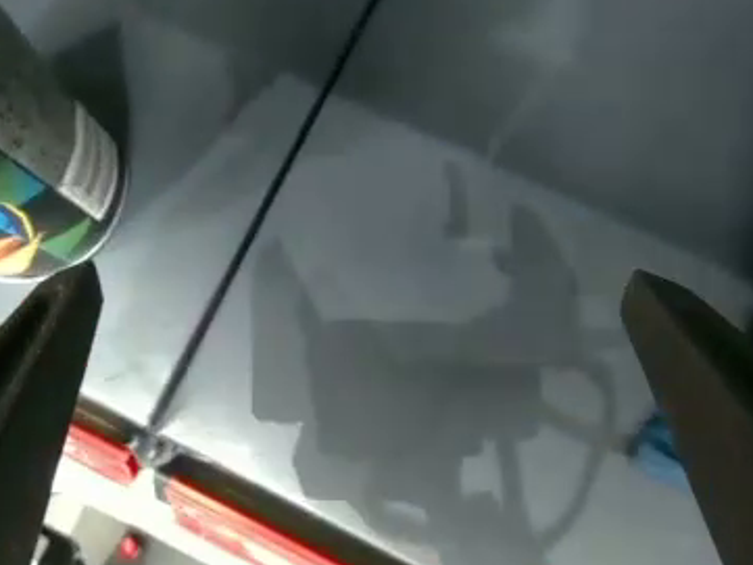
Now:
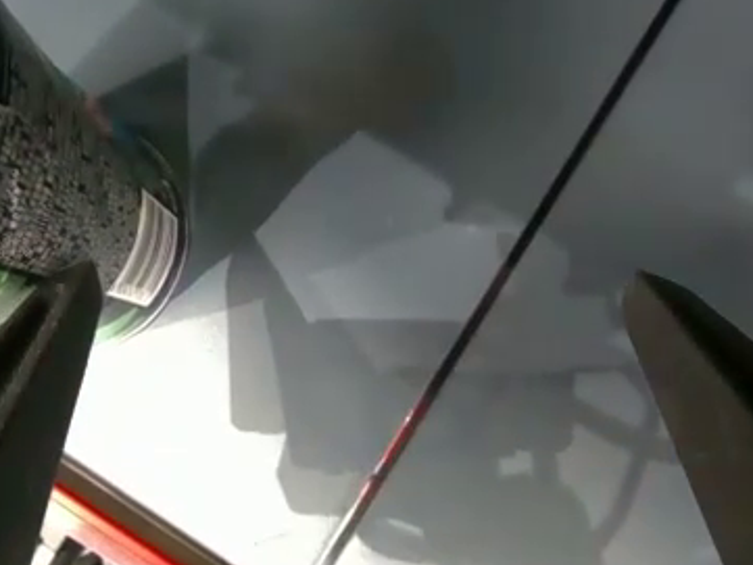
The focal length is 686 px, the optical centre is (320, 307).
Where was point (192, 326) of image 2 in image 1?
hidden
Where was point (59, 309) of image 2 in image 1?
on the gripper
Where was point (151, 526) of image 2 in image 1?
hidden
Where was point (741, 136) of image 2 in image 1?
out of view
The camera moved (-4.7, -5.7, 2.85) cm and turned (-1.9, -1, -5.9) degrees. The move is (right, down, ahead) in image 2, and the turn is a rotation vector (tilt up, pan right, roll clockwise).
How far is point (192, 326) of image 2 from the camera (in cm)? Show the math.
Match in image 1: hidden, so can't triangulate
Depth by eye ≈ 20.6 cm
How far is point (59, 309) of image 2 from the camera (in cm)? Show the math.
Match in image 1: it moves with the camera, so can't triangulate
Depth by eye ≈ 10.3 cm
